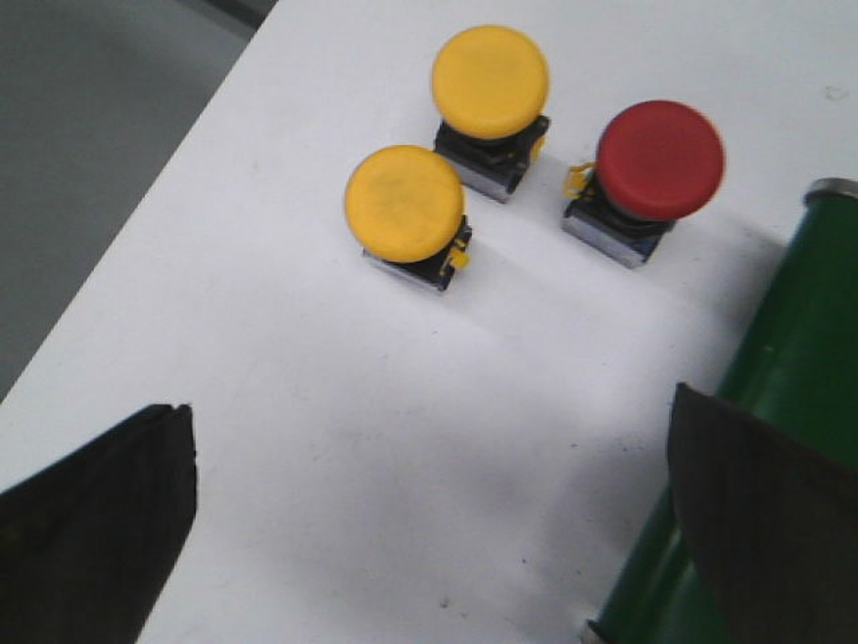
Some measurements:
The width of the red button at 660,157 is 1.5 in.
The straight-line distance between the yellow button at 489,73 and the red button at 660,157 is 2.3 in.
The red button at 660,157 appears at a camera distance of 7.9 in.
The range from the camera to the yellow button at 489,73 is 8.3 in.
